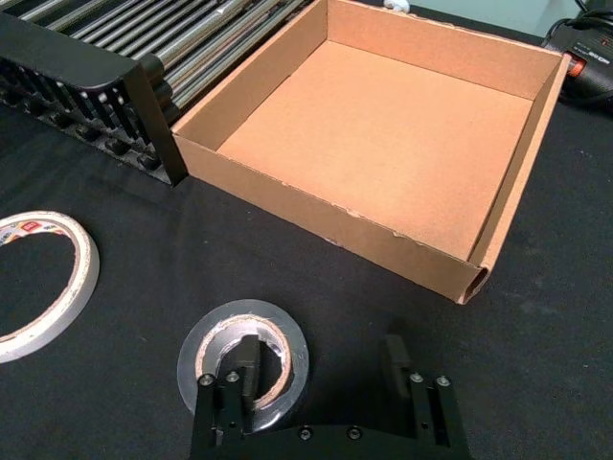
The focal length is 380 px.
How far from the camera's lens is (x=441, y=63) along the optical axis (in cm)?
32.0

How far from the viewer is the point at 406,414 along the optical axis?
0.483ft

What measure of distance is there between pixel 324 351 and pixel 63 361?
5.35 inches

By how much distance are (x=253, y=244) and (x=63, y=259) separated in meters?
0.117

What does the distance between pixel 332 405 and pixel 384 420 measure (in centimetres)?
2.5

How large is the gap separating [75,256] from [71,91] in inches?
4.44

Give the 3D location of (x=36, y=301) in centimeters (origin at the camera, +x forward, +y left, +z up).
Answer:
(21.5, 15.6, -3.8)

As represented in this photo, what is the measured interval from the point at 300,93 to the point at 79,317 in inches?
9.05

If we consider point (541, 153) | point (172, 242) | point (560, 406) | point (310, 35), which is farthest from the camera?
point (310, 35)

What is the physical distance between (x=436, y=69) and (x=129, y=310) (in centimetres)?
30.4

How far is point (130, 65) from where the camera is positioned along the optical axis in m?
0.194

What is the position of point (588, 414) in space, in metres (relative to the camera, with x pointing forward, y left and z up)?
(0.173, -0.129, -0.083)

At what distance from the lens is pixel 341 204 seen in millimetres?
248

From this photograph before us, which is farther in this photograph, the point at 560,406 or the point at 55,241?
the point at 55,241

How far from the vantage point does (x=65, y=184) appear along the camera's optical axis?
0.873ft

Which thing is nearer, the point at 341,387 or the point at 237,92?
the point at 341,387

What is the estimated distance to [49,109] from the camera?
0.298 metres

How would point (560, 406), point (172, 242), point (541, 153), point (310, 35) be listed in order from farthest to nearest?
1. point (310, 35)
2. point (541, 153)
3. point (172, 242)
4. point (560, 406)

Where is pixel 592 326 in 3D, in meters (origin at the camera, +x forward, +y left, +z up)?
(0.196, -0.149, -0.048)

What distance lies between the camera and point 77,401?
0.604 feet

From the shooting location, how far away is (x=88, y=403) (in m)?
0.183

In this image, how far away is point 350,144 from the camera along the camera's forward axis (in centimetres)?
27.9
